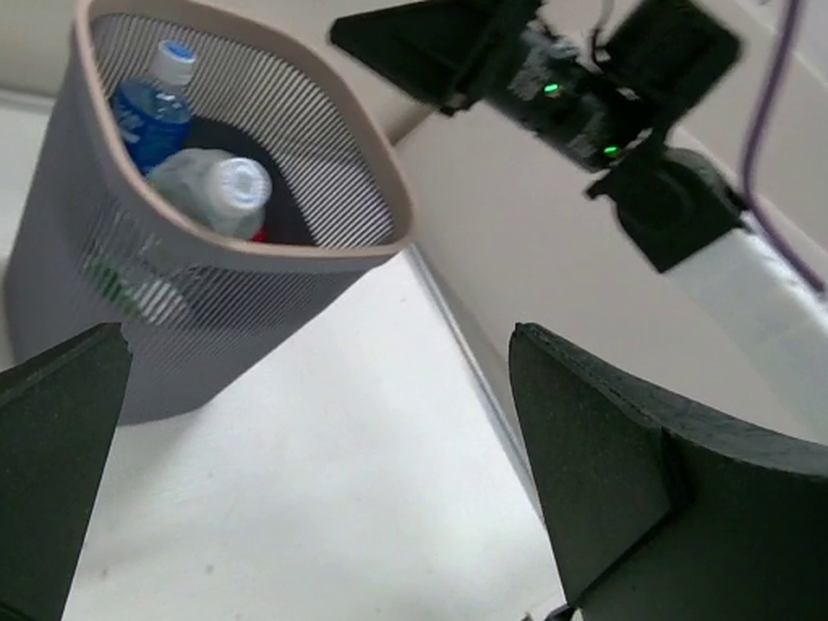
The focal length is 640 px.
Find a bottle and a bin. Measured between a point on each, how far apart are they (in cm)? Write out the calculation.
Bottle: pixel (151, 107), depth ~ 48.6 cm
Bin: pixel (204, 302), depth ~ 40.3 cm
Gap across the image ~ 15.7 cm
Depth gap = 48.6 - 40.3 = 8.3 cm
Distance = sqrt(gap across the image**2 + depth gap**2) = sqrt(15.7**2 + 8.3**2) = 17.8 cm
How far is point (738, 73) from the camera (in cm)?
79.5
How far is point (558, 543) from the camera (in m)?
0.118
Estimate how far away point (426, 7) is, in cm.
35.6
